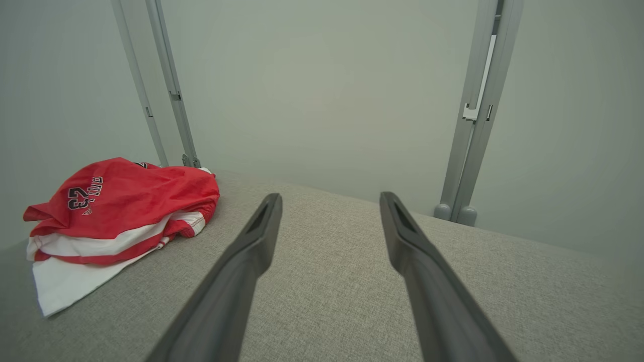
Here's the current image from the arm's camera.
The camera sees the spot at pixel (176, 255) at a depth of 28.4 cm.
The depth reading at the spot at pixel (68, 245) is 28.3 cm.
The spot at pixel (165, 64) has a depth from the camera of 77.2 cm.
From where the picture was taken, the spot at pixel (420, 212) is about 63.5 cm away.
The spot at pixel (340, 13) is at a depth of 53.1 cm.
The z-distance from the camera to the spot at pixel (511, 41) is 43.5 cm.
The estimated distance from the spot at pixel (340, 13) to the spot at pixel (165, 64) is 59.1 cm.
